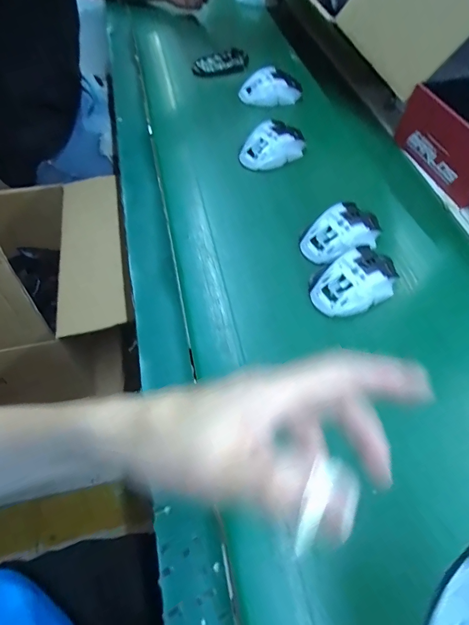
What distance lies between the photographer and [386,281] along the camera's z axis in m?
0.414

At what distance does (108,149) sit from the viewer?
2.515 ft

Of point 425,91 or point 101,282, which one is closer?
point 425,91

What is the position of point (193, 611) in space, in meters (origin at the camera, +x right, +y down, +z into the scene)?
(-0.030, 0.218, 0.269)

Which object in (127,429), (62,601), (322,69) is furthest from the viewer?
(322,69)

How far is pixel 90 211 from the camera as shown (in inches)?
25.81

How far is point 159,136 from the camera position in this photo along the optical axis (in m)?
0.589

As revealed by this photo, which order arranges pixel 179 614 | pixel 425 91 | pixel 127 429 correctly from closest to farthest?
pixel 127 429 → pixel 179 614 → pixel 425 91

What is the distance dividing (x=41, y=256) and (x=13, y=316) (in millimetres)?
393

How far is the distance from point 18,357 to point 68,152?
1.502 feet

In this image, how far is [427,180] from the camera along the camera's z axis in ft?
1.780

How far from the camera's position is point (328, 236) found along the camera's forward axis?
45.6 centimetres

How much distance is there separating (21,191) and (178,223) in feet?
1.446

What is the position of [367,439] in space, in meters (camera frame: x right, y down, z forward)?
(0.070, 0.067, 0.196)

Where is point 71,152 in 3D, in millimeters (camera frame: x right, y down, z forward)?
(-338, -332, 764)

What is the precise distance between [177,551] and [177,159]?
1.652 ft

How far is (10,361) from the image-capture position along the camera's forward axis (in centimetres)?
53.1

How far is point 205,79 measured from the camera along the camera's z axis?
2.253 feet

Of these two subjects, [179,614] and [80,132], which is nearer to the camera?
[179,614]

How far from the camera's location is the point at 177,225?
0.470 meters

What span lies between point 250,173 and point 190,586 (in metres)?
0.509

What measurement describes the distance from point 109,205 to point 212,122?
0.745 ft

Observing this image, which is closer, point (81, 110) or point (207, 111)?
point (207, 111)
